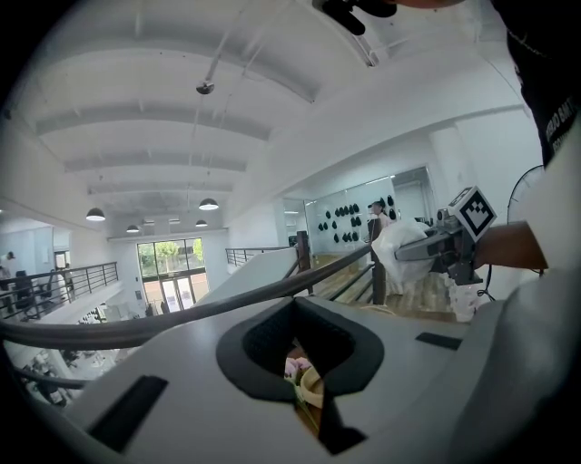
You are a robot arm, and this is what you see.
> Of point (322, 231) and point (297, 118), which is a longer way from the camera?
point (322, 231)
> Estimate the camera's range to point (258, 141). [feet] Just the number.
10.3
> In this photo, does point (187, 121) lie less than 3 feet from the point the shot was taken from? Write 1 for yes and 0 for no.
0
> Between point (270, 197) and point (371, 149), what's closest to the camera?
point (371, 149)
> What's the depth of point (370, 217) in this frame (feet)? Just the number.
10.8
